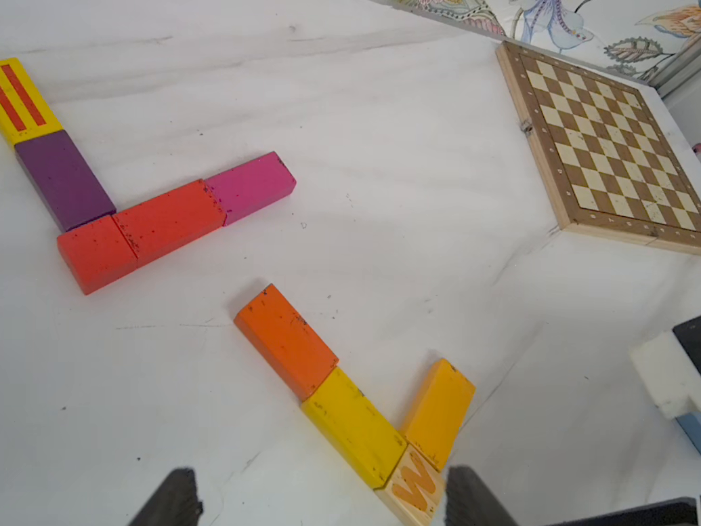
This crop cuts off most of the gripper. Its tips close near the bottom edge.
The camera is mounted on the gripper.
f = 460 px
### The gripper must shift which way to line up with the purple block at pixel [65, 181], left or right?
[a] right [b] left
b

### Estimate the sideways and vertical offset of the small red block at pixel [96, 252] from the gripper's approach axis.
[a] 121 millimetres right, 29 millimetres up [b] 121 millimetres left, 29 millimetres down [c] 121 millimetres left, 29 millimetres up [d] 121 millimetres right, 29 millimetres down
b

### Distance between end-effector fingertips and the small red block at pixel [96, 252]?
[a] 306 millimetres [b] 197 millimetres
b

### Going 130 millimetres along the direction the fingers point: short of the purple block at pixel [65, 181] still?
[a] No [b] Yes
b

